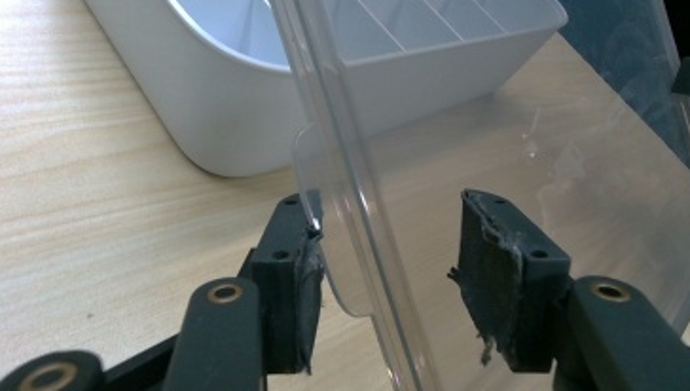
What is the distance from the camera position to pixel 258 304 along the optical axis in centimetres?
6.7

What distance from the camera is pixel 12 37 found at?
0.660 feet

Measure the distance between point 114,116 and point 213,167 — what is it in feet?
0.176

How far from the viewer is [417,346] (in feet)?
0.282

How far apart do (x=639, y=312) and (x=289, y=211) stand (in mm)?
70

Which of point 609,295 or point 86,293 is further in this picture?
point 86,293

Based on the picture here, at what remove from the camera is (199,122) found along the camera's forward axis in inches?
6.96

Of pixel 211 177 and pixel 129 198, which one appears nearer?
pixel 129 198

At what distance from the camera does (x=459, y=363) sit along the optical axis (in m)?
0.119

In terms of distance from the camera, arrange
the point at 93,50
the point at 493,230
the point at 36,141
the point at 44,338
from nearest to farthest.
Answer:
the point at 493,230 → the point at 44,338 → the point at 36,141 → the point at 93,50

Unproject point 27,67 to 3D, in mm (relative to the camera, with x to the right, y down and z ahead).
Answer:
(-148, -60, 196)

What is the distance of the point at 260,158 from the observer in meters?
0.198

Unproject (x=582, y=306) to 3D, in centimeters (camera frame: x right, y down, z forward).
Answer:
(3.7, 1.7, 6.3)

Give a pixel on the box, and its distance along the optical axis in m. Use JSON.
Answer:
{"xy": [241, 109], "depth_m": 0.169}

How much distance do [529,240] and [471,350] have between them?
0.206 feet

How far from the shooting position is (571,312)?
65mm

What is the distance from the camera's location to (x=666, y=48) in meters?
0.273

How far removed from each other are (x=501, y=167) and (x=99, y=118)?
18.8cm
